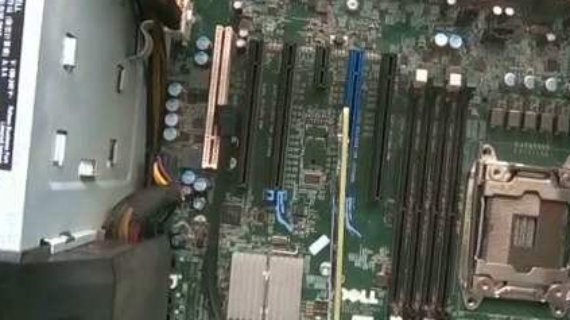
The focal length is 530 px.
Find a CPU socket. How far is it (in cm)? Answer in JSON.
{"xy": [523, 228], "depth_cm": 32.9}
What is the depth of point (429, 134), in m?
0.329
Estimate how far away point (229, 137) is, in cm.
31.5
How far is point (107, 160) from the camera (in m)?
0.266
